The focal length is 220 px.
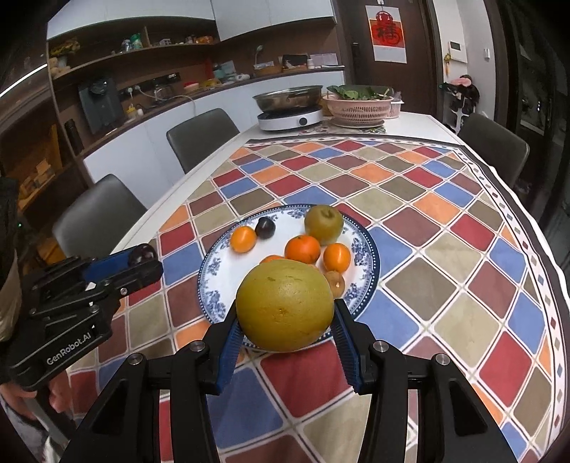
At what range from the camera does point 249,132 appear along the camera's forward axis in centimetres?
80.7

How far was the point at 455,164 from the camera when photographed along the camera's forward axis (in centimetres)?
39.2

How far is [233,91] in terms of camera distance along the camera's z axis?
143.6 cm

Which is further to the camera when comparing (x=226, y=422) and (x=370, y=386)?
(x=226, y=422)

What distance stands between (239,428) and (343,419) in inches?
3.50

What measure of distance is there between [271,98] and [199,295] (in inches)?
27.16

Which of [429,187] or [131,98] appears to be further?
[131,98]

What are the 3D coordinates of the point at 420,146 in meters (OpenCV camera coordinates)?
(0.366, -0.275, 0.482)

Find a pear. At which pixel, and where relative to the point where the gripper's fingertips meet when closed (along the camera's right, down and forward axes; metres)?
(285, 305), offset (-0.002, -0.011, -0.040)

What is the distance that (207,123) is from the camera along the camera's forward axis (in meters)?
0.827

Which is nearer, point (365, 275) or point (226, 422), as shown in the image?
point (226, 422)

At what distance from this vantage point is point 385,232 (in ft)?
0.909

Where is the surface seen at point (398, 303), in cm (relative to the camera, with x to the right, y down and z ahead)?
(11.4, 6.0, 20.1)

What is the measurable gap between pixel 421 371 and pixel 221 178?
1.741 feet

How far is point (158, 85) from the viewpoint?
3.611ft

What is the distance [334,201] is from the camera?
1.134 feet

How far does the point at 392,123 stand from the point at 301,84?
1232 millimetres

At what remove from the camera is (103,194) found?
0.600 metres
